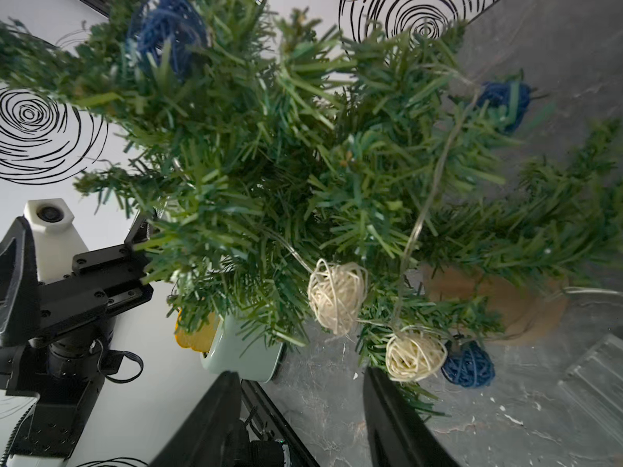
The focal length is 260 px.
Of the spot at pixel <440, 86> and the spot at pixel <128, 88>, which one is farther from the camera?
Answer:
The spot at pixel <440, 86>.
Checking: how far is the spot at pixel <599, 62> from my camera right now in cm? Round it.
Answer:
28 cm.
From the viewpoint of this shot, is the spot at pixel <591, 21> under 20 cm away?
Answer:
Nope.
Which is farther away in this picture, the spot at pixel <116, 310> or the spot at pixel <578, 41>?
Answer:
The spot at pixel <578, 41>.
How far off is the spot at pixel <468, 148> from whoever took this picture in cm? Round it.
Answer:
12 cm.
